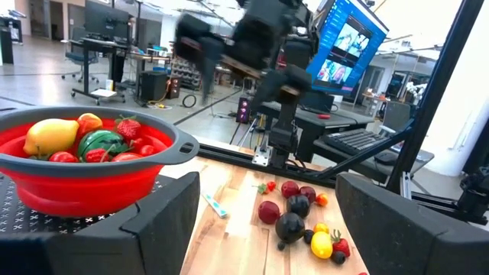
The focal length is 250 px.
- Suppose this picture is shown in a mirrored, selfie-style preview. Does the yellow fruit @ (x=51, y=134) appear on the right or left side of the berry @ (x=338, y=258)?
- right
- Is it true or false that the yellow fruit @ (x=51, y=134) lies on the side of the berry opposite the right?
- true
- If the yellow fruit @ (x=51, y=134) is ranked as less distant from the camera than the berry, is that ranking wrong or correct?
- correct
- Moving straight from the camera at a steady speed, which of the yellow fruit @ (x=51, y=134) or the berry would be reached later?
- the berry
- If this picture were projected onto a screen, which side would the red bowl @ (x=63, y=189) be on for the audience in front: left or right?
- left
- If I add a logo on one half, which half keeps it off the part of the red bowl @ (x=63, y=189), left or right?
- right
